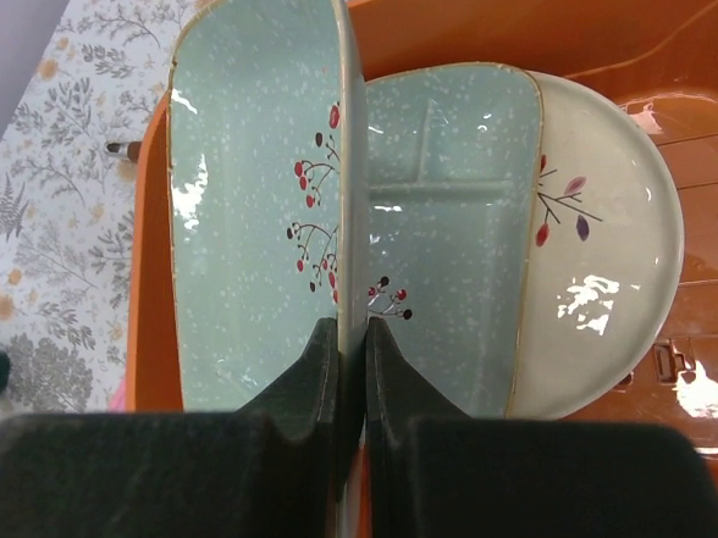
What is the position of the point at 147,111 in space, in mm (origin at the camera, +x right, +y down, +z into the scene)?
(-238, -177, 535)

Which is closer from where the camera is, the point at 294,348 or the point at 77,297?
the point at 294,348

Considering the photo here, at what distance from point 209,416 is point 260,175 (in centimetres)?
15.4

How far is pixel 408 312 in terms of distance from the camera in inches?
10.91

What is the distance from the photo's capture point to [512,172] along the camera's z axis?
256 mm

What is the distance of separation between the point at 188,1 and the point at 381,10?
1.280 feet

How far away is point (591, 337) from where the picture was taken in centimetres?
24.0

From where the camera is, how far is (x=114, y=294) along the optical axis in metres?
0.508

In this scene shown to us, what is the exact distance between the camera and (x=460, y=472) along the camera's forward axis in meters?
0.032

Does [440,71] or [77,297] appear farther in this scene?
[77,297]

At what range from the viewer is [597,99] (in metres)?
0.253

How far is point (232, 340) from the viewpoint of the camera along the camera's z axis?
0.199 metres

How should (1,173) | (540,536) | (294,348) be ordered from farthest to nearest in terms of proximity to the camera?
(1,173) > (294,348) > (540,536)

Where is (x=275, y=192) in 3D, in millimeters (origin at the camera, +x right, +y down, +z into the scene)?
(-30, -28, 174)

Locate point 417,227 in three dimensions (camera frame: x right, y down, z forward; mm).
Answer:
(34, -24, 283)

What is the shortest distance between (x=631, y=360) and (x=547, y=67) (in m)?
0.186

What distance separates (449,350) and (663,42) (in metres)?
0.218

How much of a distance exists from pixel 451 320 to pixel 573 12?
7.03 inches

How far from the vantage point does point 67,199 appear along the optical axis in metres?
0.561

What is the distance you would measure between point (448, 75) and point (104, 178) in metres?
0.433

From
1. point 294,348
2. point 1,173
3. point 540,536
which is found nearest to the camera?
point 540,536

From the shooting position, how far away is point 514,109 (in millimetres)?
257

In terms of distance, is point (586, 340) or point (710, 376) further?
point (710, 376)
